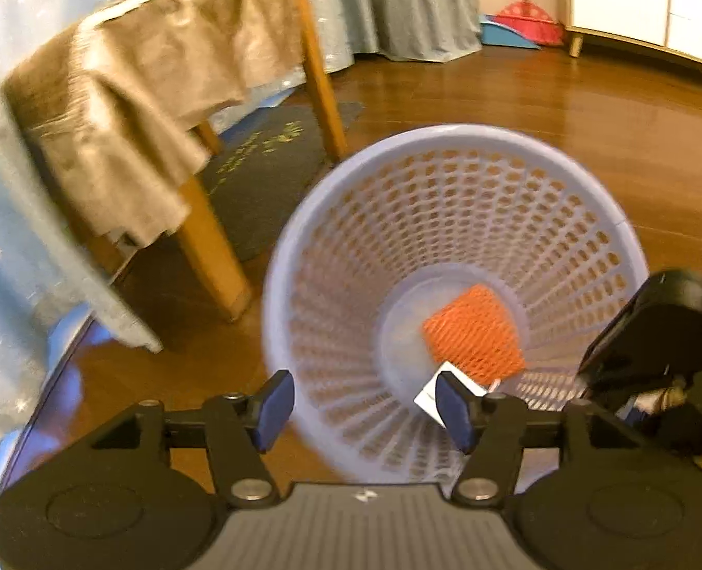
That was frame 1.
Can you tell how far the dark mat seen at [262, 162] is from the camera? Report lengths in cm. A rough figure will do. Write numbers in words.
Eighty centimetres.
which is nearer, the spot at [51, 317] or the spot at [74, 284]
The spot at [74, 284].
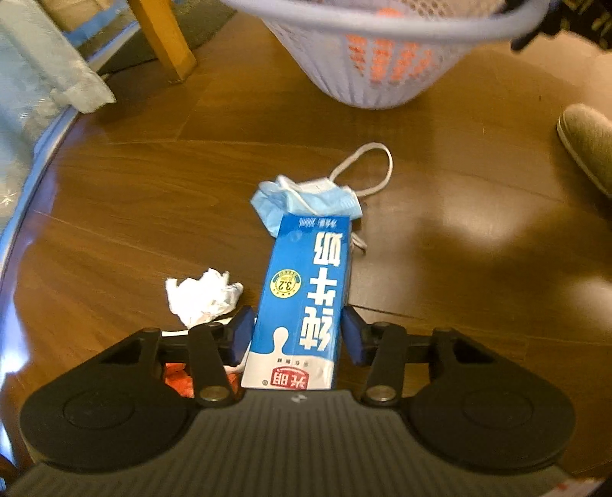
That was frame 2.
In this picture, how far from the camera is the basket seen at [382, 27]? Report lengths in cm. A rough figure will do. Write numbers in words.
Nine centimetres.
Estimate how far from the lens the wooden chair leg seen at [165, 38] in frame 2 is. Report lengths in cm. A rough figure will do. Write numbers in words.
Thirty centimetres.
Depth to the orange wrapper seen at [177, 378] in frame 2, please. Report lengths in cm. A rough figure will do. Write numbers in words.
Nineteen centimetres.
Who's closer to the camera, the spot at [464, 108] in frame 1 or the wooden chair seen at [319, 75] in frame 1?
The wooden chair seen at [319, 75] in frame 1.
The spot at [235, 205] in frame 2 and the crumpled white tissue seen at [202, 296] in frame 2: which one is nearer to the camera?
The crumpled white tissue seen at [202, 296] in frame 2.
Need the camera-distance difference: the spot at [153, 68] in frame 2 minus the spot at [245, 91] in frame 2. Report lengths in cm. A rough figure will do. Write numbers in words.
Ten centimetres.
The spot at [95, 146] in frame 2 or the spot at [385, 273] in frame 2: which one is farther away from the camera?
The spot at [95, 146] in frame 2.
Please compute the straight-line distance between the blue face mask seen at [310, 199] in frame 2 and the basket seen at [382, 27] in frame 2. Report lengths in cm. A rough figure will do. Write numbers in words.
Fourteen centimetres.
